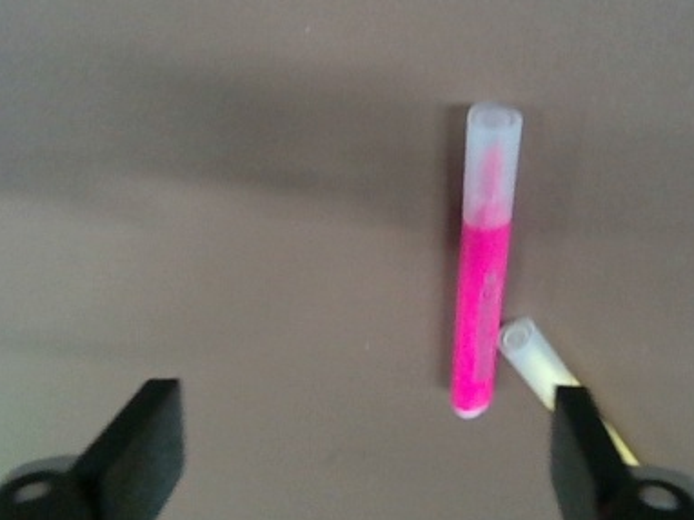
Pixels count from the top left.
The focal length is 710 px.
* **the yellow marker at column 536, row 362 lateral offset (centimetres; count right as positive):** 5.8
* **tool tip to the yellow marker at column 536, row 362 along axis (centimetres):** 9.9
